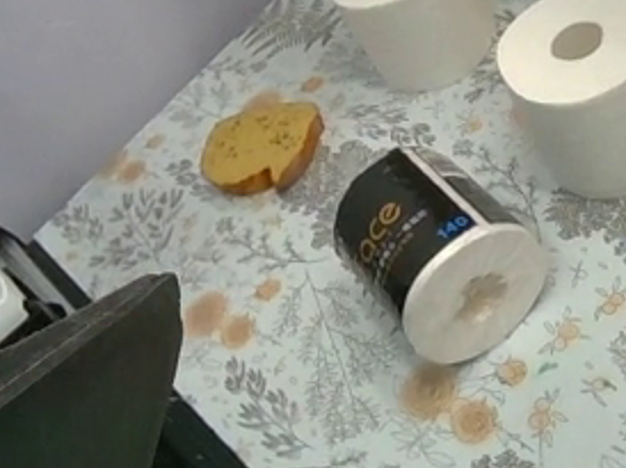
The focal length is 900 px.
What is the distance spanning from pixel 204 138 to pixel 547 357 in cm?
42.9

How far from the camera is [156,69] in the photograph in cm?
94.4

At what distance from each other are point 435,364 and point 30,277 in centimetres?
43.6

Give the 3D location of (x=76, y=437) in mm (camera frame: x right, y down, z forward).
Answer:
(-27, 24, 112)

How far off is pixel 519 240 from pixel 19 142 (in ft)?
1.797

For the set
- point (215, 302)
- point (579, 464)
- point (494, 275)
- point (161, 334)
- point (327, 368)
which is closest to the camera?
point (161, 334)

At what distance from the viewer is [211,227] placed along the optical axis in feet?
2.565

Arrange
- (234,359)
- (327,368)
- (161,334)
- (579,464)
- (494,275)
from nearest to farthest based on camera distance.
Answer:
(161,334)
(579,464)
(494,275)
(327,368)
(234,359)

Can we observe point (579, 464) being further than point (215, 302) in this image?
No

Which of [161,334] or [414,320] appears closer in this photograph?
[161,334]

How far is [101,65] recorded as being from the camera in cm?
90.9

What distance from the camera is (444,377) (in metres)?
0.583

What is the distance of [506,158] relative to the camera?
0.662m

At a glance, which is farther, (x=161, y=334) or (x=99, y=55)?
(x=99, y=55)

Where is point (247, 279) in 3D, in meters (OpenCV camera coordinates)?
(-0.049, 0.035, 0.725)

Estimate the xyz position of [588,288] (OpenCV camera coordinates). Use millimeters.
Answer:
(178, 36, 566)

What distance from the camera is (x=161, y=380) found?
144 millimetres

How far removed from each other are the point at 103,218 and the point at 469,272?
1.459 feet

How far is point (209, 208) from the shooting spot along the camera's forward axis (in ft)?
2.617

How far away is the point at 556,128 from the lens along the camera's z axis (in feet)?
1.810

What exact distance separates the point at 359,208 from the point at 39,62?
43.9 centimetres

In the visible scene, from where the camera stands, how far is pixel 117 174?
896 mm

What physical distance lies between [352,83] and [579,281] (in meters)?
0.315
